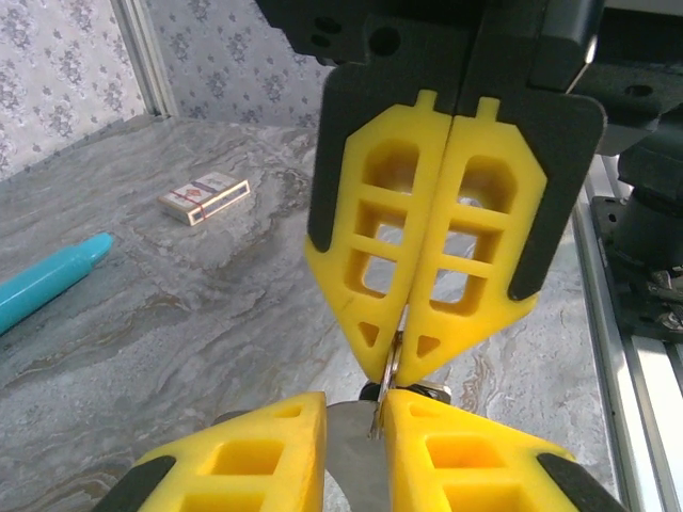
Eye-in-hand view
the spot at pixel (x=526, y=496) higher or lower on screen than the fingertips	lower
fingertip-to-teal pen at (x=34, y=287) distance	14.8 inches
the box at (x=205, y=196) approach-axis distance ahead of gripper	15.2 inches
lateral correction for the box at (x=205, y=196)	left
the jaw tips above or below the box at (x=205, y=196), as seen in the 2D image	below
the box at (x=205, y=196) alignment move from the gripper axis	6.5 inches left, 2.8 inches down
